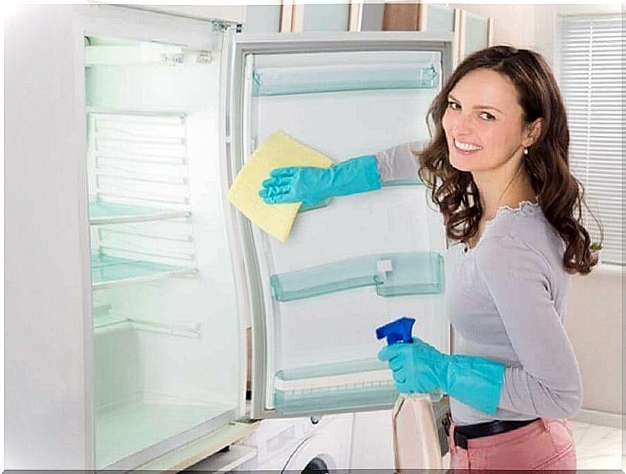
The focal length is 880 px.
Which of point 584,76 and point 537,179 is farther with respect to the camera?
point 584,76

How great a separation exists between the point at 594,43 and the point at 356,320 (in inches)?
33.8

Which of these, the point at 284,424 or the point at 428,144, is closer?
the point at 428,144

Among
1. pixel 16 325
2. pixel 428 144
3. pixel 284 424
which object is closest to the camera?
pixel 16 325

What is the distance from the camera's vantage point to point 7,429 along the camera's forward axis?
1.52 meters

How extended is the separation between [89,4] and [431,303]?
912 mm

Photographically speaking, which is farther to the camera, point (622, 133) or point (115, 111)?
point (622, 133)

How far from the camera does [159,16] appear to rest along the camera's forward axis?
68.3 inches

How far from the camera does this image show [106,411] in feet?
6.63

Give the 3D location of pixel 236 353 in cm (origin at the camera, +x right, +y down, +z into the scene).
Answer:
(-17, 27, 203)

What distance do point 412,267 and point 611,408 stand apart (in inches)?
33.9

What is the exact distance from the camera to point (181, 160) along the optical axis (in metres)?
2.00

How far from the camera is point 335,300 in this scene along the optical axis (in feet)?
6.14

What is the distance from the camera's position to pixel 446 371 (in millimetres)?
1585

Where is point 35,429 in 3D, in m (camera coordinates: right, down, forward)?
(-0.49, 0.34, 1.56)

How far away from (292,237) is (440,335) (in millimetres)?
385

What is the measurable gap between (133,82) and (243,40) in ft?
1.08

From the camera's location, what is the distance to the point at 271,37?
1.76 metres

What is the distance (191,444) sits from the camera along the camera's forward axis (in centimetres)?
197

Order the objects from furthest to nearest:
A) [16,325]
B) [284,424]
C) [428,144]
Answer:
[284,424] → [428,144] → [16,325]

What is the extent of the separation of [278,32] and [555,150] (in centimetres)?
62

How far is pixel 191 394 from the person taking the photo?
2.05 m

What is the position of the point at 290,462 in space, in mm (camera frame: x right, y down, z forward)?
(-57, 564, 2209)
